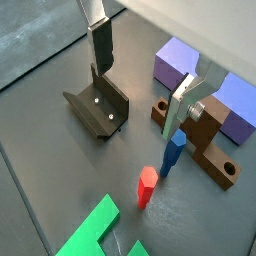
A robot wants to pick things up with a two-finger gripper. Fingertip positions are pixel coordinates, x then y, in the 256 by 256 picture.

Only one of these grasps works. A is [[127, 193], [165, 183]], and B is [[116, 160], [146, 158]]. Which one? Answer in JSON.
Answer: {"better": "A", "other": "misses"}

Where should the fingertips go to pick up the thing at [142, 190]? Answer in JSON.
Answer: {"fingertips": [[132, 179], [161, 195]]}

